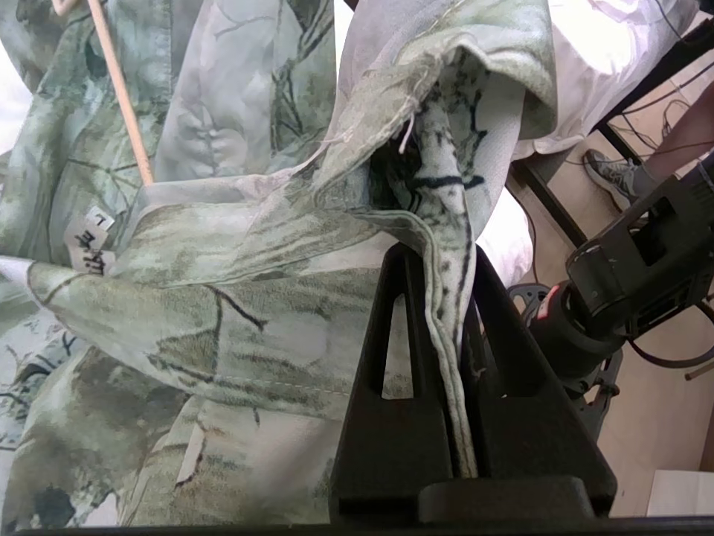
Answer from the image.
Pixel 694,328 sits 5.1 ft from the camera.
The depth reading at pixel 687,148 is 4.4 ft.
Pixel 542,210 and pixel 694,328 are 2.4 ft apart.
